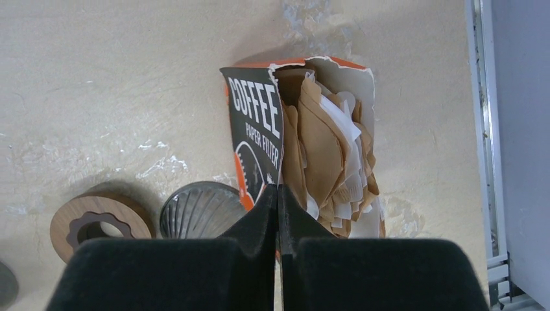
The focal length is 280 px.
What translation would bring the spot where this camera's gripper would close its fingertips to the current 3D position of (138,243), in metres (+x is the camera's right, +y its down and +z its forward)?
(-0.016, -0.005, -0.116)

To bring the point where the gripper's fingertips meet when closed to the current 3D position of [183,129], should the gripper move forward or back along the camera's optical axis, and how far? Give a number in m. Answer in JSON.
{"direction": "forward", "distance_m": 0.128}

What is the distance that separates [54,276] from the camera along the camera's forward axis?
32.5 cm

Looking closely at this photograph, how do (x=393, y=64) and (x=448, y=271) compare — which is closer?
(x=448, y=271)

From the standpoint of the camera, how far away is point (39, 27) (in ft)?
0.80

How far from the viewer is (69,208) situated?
27.0cm

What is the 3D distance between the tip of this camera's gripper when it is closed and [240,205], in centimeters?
16.2

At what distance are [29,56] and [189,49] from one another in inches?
5.57

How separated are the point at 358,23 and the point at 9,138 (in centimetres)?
35.2

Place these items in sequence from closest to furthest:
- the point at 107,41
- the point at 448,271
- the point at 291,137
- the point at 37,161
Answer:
the point at 448,271 < the point at 291,137 < the point at 107,41 < the point at 37,161

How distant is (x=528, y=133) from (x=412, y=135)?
12.4 cm

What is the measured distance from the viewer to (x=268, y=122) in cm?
14.9

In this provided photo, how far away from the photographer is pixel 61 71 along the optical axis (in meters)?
0.25

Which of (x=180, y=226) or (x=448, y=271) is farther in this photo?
(x=180, y=226)

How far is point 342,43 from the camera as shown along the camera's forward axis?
0.26 meters

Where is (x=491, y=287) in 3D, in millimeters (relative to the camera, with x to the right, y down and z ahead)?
(294, 178, 387)

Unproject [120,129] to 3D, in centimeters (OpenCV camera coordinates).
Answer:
(-15.6, -3.0, 27.4)

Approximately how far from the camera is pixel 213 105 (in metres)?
0.27

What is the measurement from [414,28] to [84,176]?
356 mm

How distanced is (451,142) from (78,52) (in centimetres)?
37.5

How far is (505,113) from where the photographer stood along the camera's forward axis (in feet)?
1.02

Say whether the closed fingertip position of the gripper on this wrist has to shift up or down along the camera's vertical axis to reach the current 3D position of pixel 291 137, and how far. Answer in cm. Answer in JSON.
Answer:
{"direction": "up", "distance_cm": 2.6}

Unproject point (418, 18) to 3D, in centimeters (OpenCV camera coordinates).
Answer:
(12.7, -13.0, 25.6)

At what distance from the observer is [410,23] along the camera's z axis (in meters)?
0.26

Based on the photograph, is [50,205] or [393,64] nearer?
[393,64]

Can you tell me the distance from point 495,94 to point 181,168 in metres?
0.35

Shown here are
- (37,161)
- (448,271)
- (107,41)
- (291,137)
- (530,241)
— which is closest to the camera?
(448,271)
